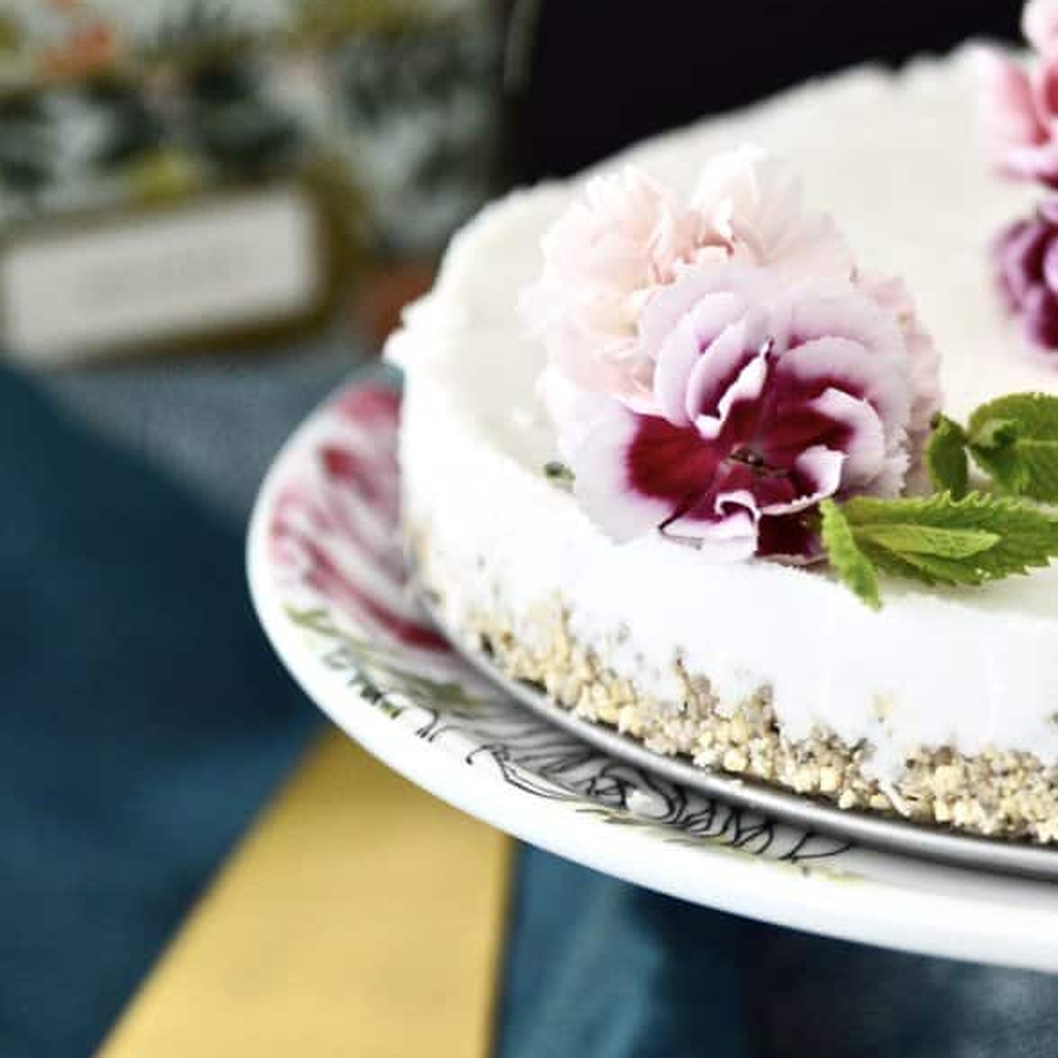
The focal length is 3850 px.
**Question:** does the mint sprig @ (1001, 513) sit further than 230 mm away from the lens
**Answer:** Yes

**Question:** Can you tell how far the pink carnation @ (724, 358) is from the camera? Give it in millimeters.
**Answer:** About 566 mm

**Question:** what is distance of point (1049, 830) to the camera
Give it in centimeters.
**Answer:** About 57.2 cm

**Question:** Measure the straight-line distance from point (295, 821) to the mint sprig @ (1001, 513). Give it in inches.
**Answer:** About 11.2 in

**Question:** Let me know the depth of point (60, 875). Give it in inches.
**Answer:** About 30.8 in

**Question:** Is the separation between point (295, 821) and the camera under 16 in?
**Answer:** No

